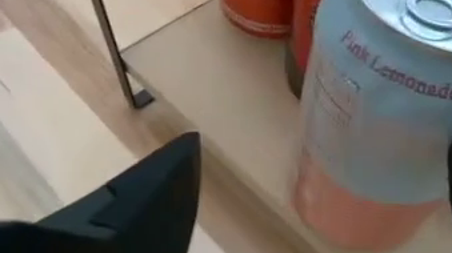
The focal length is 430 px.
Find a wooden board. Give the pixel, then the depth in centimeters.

column 200, row 85, 23.5 cm

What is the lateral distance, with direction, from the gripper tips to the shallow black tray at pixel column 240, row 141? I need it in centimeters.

Not in the image

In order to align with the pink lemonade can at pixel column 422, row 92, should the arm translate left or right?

right

